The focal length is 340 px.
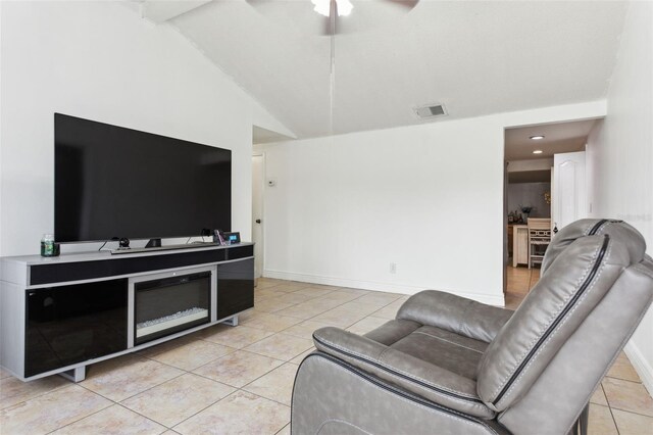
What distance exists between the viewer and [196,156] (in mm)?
3002

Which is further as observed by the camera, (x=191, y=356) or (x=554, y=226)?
(x=554, y=226)

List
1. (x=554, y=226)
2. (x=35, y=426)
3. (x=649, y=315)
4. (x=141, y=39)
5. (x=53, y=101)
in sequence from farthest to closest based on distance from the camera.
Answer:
(x=554, y=226) → (x=141, y=39) → (x=53, y=101) → (x=649, y=315) → (x=35, y=426)

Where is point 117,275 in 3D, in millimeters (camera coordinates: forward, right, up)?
(2203, -1338, -370)

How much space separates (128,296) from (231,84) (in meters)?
2.74

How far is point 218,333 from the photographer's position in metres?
2.96

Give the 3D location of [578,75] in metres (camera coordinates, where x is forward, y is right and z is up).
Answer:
(3.09, 2.26, 1.28)

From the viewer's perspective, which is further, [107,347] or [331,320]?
[331,320]

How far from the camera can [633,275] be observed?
0.74 m

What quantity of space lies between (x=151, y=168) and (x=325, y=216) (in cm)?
279

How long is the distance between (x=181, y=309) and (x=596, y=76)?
4.10 m

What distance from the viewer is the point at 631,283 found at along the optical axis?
0.74 metres

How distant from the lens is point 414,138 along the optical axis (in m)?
4.41

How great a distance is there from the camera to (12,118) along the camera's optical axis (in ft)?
7.72

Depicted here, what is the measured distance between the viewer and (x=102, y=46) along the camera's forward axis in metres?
2.84

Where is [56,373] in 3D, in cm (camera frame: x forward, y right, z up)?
(197, -155, -89)

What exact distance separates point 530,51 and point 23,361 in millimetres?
4158

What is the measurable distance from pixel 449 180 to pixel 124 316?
3606 mm

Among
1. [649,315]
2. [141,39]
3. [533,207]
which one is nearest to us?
[649,315]

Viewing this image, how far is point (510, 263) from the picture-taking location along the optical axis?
7.51 metres

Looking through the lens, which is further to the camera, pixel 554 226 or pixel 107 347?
pixel 554 226

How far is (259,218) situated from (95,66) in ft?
10.5

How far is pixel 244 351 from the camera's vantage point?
8.36ft
